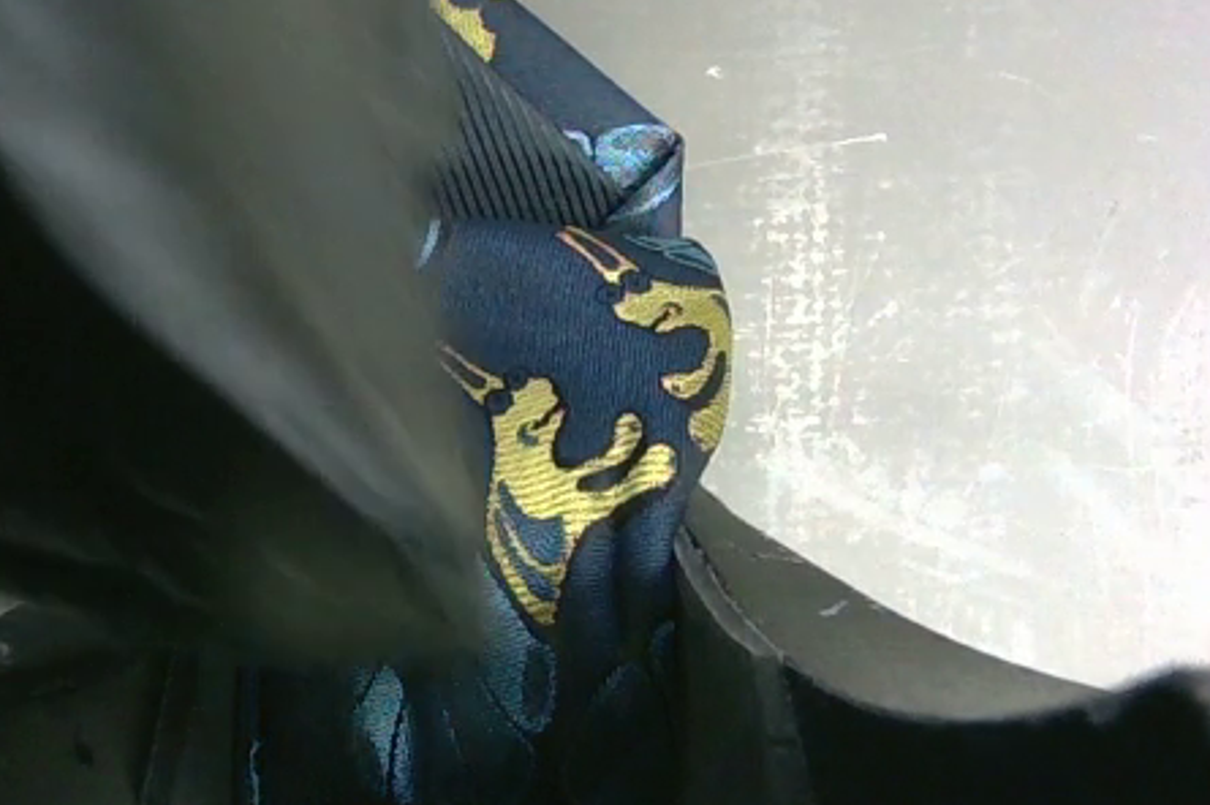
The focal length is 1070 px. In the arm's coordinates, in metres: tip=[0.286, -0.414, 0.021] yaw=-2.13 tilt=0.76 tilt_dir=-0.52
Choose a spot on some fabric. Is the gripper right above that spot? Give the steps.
Fabric: at (588, 316)
Spot straight below the gripper: (463, 447)
Gap right in the image ≈ 0.015 m
Gap up in the image ≈ 0.023 m
Image right, in the arm's axes = (cos(yaw), sin(yaw)) = (cos(-2.13), sin(-2.13)) = (-0.531, -0.848)
Image up, in the arm's axes = (-sin(yaw), cos(yaw)) = (0.848, -0.531)
Move = gap right * image right + gap up * image up = 0.015 * (-0.531, -0.848) + 0.023 * (0.848, -0.531) = (0.012, -0.025) m
New position = tip + move = (0.286, -0.414) + (0.012, -0.025) = (0.298, -0.439) m
Length of the move = sqrt(0.012^2 + (-0.025)^2) = 0.028 m
Lined up (within 0.02 m)? 0.028 >= 0.02, so no
